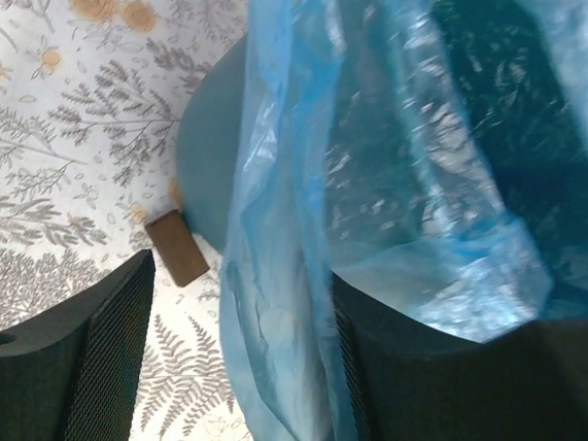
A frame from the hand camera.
Q1. Relative to the wooden block at (167, 230), is the trash bag at (452, 178) farther from or closer to the camera?
a: farther
b: closer
A1. b

Q2. State which way the trash bag at (452, 178) must move sideways for it to be horizontally centred in the photo.
a: right
b: left
A2. b

Q3. In relation to the trash bag at (452, 178), is the wooden block at (167, 230) right or left in the image?
a: left
b: right
A3. a

Q4. Is the measured width of the wooden block at (167, 230) above 0.01 meters?
a: No
b: Yes
A4. b

